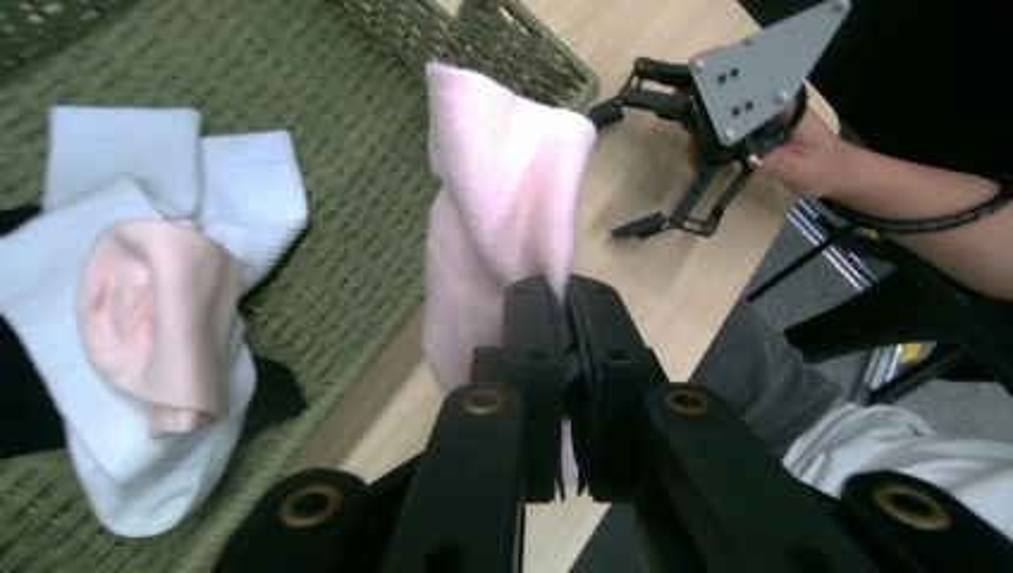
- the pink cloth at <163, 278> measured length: 9.3 centimeters
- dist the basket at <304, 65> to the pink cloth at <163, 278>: 17.8 centimeters
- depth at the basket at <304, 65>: 33.5 centimeters
